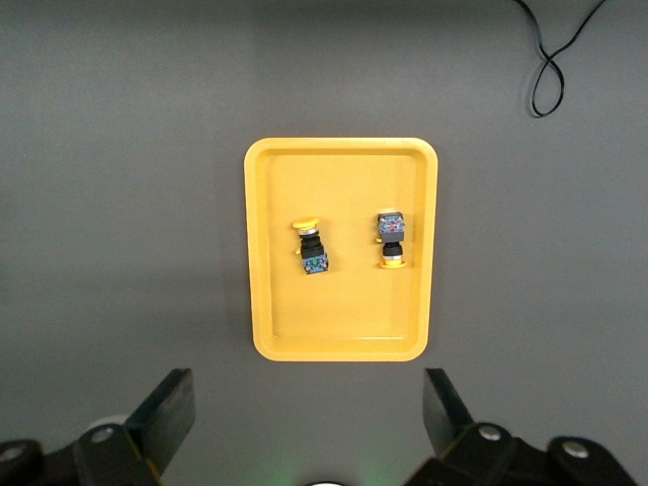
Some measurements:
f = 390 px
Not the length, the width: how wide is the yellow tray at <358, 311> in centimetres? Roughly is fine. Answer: approx. 26 cm
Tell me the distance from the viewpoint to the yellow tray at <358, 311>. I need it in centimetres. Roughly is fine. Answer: approx. 61 cm
